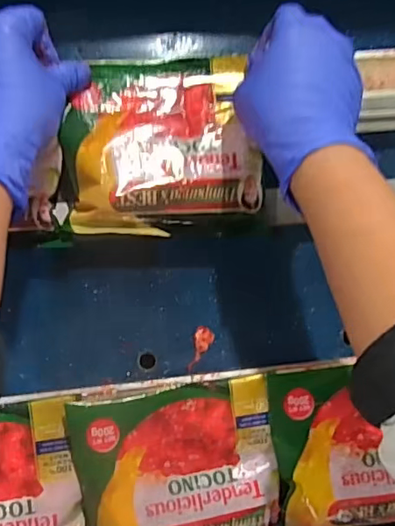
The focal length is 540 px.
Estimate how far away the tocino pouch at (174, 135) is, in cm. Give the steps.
Endpoints: (62, 157), (261, 157)
Real size ≈ 14.2 cm
Size in pixels = 261 − 62 = 199 px
Distance = focal length × real size / size in pixels = 540 × 14.2 / 199 = 38.5 cm
